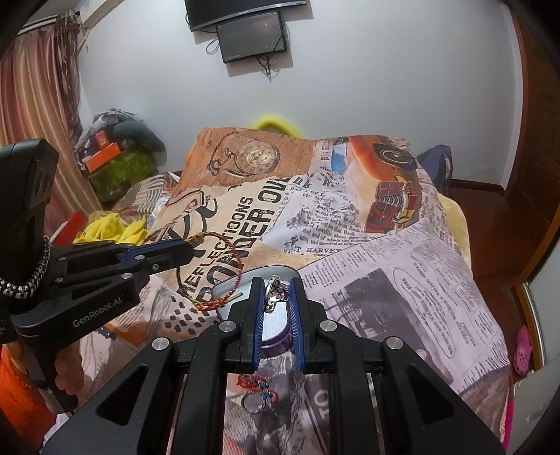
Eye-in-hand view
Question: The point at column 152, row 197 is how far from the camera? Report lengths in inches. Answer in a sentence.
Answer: The z-distance from the camera to the point at column 152, row 197 is 37in.

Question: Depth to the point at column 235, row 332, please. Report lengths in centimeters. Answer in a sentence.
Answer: Measured from the camera, the point at column 235, row 332 is 7cm away.

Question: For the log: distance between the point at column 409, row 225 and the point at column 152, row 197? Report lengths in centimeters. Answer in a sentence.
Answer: The vector from the point at column 409, row 225 to the point at column 152, row 197 has a length of 103cm.

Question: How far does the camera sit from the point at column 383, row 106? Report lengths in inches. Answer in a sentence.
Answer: The distance from the camera to the point at column 383, row 106 is 42in.

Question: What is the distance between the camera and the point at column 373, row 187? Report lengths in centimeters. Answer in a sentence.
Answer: In camera coordinates, the point at column 373, row 187 has a depth of 46cm.

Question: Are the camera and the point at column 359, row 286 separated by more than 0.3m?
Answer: No

